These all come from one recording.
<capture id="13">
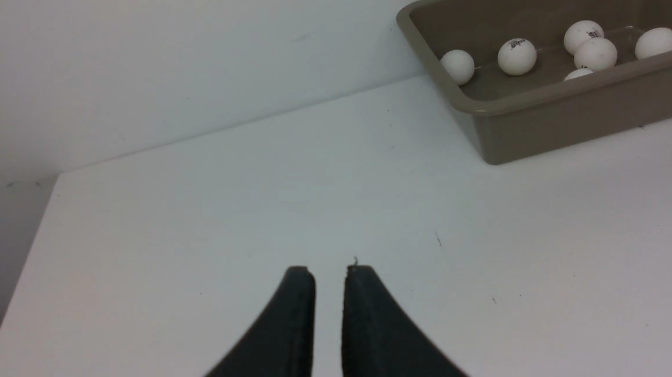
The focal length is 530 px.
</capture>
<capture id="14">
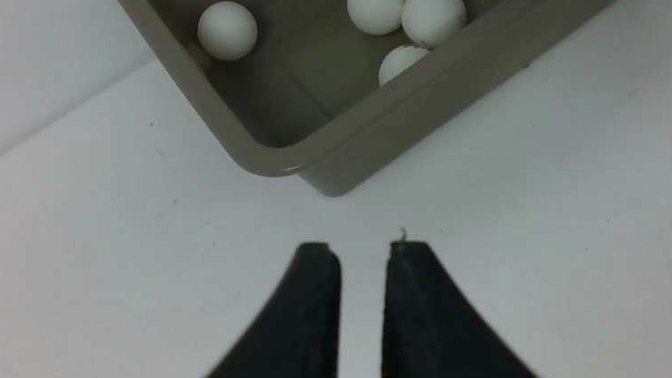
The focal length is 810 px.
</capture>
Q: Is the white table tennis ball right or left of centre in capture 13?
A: right
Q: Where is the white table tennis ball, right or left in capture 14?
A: left
